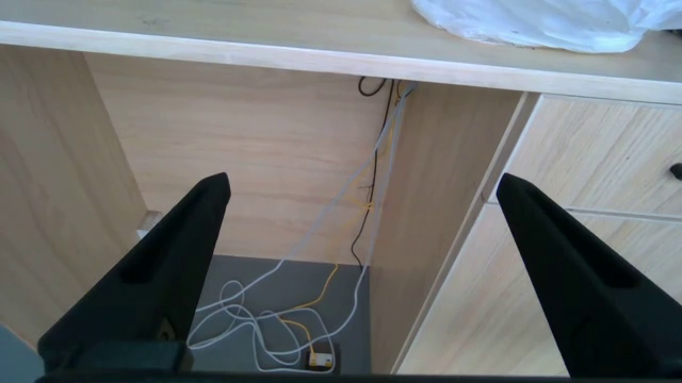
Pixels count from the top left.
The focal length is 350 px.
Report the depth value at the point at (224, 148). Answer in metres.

0.939 metres

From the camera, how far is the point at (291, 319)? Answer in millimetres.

1100 millimetres

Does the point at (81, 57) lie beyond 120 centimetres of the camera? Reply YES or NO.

NO

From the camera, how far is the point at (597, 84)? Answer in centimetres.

29.0 centimetres

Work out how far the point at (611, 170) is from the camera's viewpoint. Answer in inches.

14.0 inches

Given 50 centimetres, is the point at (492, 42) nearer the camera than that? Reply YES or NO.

YES

